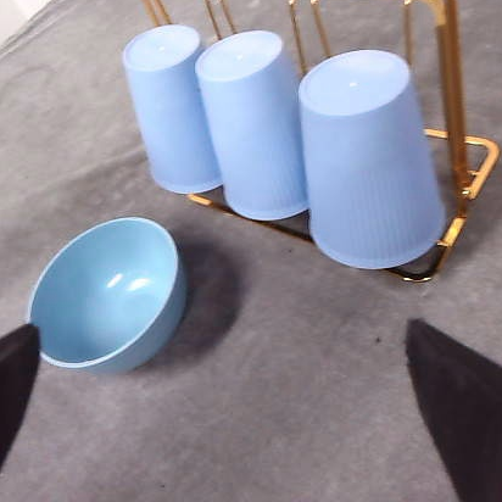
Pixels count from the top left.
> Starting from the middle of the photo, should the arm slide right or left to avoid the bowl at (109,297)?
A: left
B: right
B: right
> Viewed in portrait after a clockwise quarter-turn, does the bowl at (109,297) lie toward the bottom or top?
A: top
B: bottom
A: top
